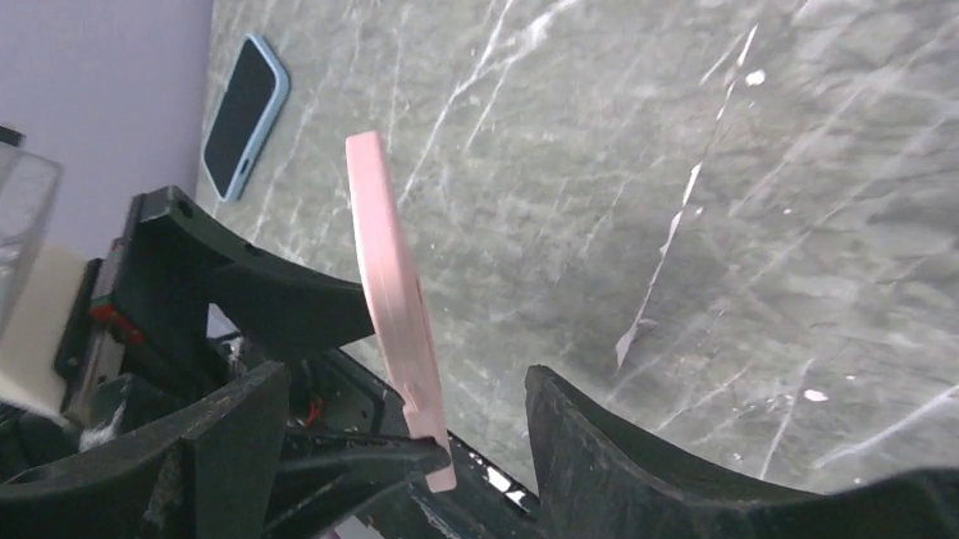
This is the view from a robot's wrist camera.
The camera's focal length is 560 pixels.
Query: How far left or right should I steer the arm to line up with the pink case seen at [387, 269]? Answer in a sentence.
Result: Measured sideways from the fingers, the position of the pink case seen at [387, 269] is 0.005 meters left.
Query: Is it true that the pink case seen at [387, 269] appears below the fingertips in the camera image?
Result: No.
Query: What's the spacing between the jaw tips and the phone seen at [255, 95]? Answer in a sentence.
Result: Distance from the claw tips to the phone seen at [255, 95] is estimated at 0.426 meters.
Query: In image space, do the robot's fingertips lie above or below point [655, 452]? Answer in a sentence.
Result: In the photo, the robot's fingertips are above point [655, 452].
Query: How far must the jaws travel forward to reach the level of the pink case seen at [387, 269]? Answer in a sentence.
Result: Moving straight along its axis, the tool tip reaches the level of the pink case seen at [387, 269] after 0.021 meters.
